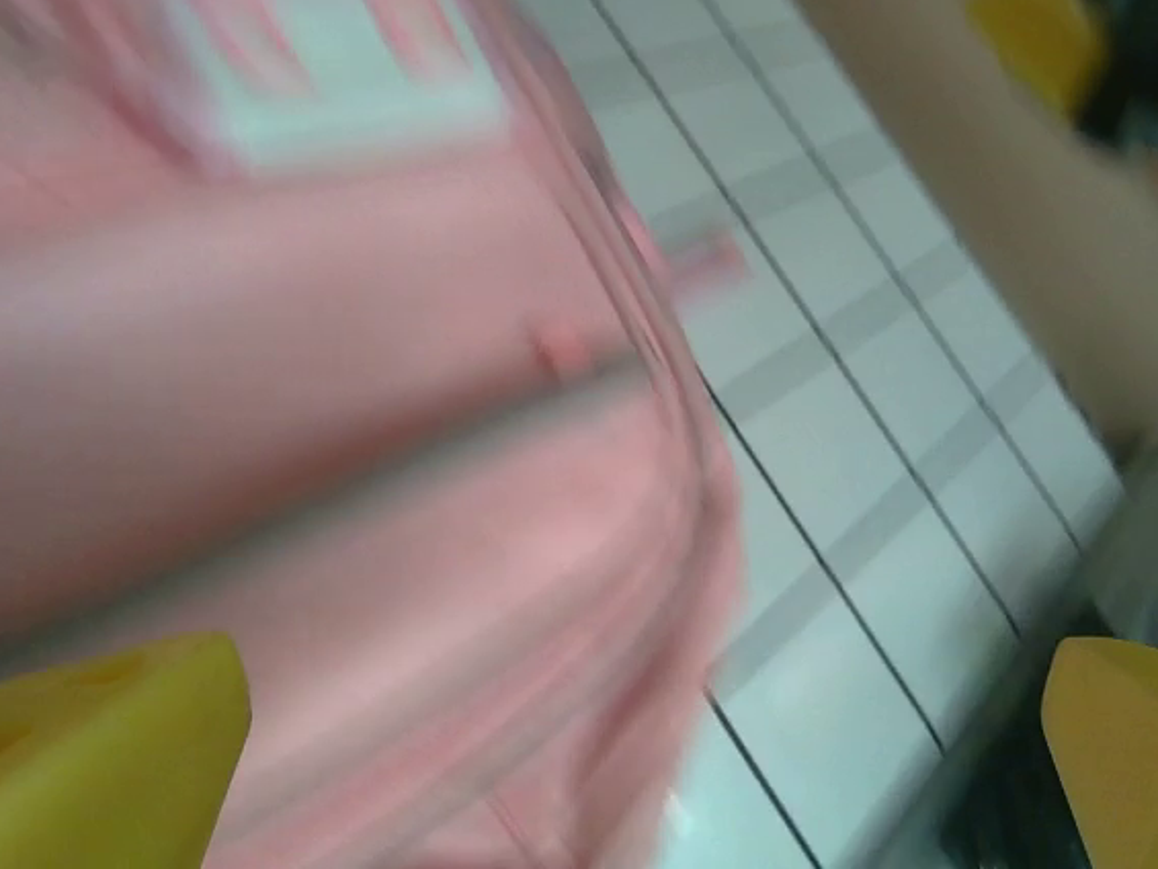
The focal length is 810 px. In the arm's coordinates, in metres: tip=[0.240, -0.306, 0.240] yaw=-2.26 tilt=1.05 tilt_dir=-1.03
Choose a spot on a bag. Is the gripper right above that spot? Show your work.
Bag: pixel (357, 408)
Going straight down, the gripper lands at: (361, 749)
Offset right in the image ≈ -0.016 m
Offset up in the image ≈ 0.085 m
Image right, in the arm's axes = (cos(yaw), sin(yaw)) = (cos(-2.26), sin(-2.26)) = (-0.636, -0.772)
Image up, in the arm's axes = (-sin(yaw), cos(yaw)) = (0.772, -0.636)
Move = offset right · image right + offset up · image up = -0.016 · (-0.636, -0.772) + 0.085 · (0.772, -0.636) = (0.076, -0.042) m
Target = tip + move = (0.240, -0.306) + (0.076, -0.042) = (0.316, -0.348) m
Length of the move = √(0.076² + (-0.042)²) = 0.087 m
Lined up (within 0.02 m)? 0.087 ≥ 0.02, so no
